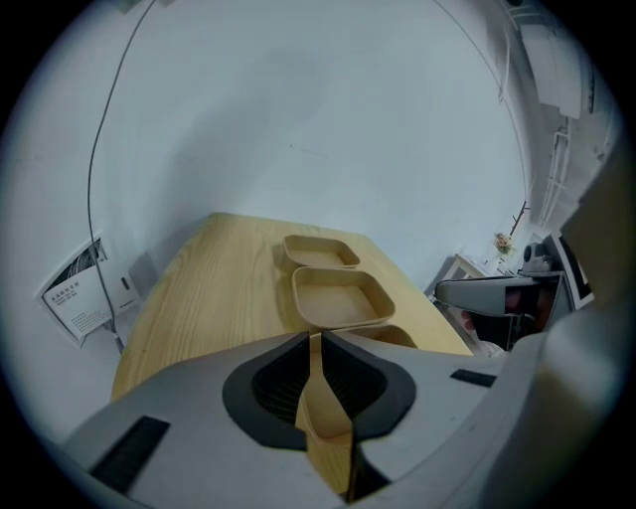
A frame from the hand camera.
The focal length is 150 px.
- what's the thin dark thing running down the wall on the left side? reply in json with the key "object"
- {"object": "cable"}
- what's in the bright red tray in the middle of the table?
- the tray's tan, not red, and looks empty
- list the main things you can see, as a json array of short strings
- ["wooden table", "tan trays", "gripper", "wall", "hanging cable", "white box with printed text", "flowers"]
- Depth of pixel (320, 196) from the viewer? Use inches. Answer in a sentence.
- Pixel (320, 196) is at a depth of 19.4 inches.
